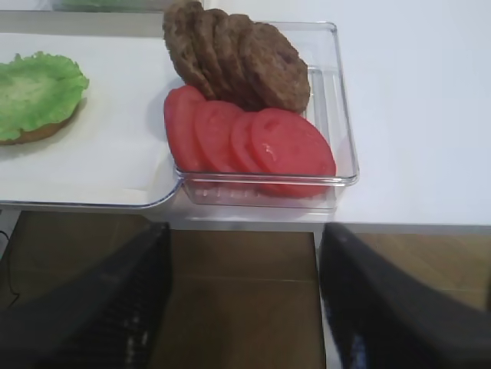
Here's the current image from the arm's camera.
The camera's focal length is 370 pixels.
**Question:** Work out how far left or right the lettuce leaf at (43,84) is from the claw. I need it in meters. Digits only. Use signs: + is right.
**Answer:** -0.194

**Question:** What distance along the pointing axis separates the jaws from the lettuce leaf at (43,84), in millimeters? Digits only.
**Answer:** 265

